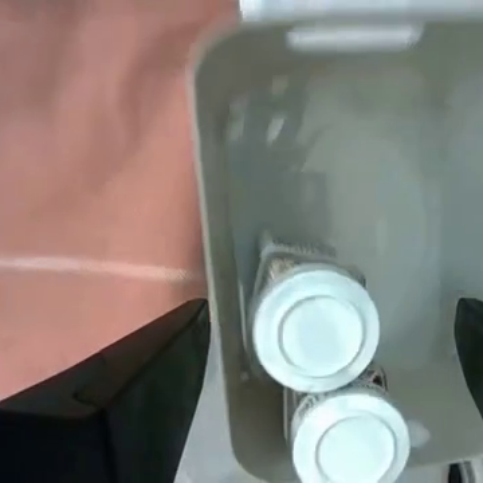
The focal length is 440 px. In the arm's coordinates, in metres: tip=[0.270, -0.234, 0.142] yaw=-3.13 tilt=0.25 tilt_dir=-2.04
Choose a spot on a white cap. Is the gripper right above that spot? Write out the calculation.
White cap: pixel (315, 322)
Spot straight below the gripper: (308, 279)
Error right in the image ≈ 0.002 m
Error up in the image ≈ -0.015 m
Image right, in the arm's axes = (cos(yaw), sin(yaw)) = (cos(-3.13), sin(-3.13)) = (-1.000, -0.012)
Image up, in the arm's axes = (-sin(yaw), cos(yaw)) = (0.012, -1.000)
Move = error right × image right + error up × image up = 0.002 × (-1.000, -0.012) + (-0.015) × (0.012, -1.000) = (-0.002, 0.015) m
Target = tip + move = (0.270, -0.234) + (-0.002, 0.015) = (0.268, -0.219) m
Length of the move = √((-0.002)² + 0.015²) = 0.015 m
Lined up (within 0.02 m)? 0.015 < 0.02, so yes
